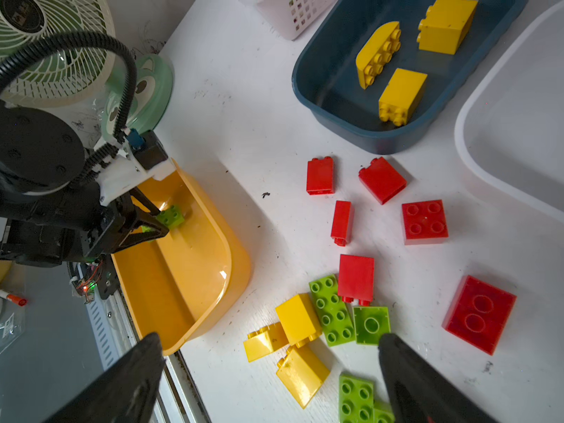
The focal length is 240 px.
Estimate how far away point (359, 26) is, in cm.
31.5
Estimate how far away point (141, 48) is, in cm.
59.1
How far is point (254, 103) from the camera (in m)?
0.383
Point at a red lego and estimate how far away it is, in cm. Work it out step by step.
Pixel: (480, 307)
Edges: (466, 341), (491, 285)
Apparent size = sqrt((491 - 466)^2 + (341 - 285)^2) = 61 px
Real size ≈ 4.8 cm
Depth = focal length * real size / apparent size = 240 * 4.8 / 61 = 18.9 cm
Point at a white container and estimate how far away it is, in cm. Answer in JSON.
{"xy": [528, 131], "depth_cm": 22.0}
